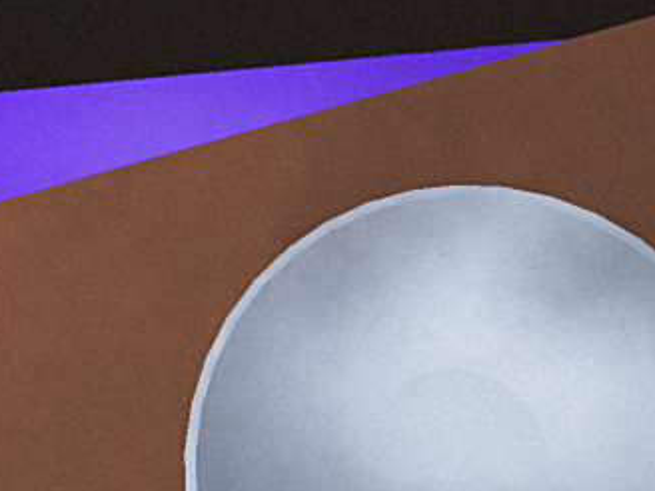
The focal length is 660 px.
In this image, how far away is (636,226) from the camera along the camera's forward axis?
0.240 meters

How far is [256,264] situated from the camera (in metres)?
0.253

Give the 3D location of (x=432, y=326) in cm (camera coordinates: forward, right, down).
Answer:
(22.7, 3.7, 2.9)

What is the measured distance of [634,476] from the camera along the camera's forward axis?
19.5 cm

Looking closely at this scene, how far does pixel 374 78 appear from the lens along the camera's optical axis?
0.275 m

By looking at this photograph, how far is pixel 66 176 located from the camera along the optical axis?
27.7cm

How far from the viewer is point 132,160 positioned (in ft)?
0.905

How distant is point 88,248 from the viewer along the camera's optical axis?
0.264 m

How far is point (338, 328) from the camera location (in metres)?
0.220

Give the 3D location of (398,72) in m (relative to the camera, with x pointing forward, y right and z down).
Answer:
(0.275, 0.029, -0.068)
